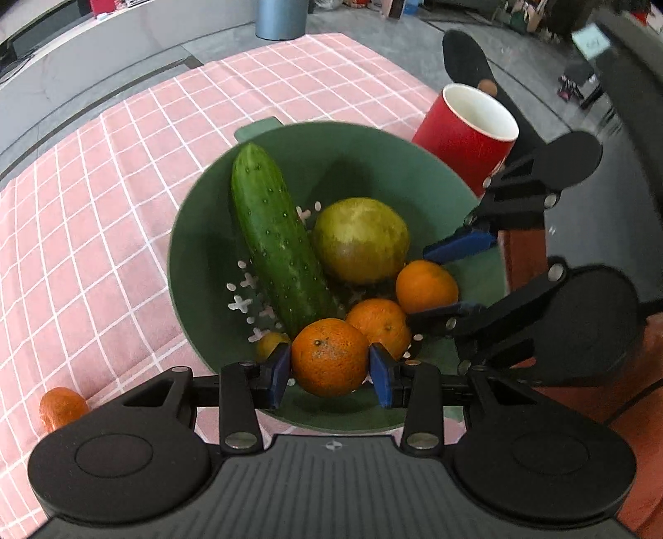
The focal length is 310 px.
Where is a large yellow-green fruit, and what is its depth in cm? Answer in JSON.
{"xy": [360, 238], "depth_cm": 19.2}
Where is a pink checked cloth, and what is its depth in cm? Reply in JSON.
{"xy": [103, 207], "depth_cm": 23.9}
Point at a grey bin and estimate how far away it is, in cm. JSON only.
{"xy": [281, 18], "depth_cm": 102.1}
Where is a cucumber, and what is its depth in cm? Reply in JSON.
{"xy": [273, 236], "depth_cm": 17.4}
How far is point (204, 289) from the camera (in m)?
0.178
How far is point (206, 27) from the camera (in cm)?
107.5
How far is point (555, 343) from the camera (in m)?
0.093
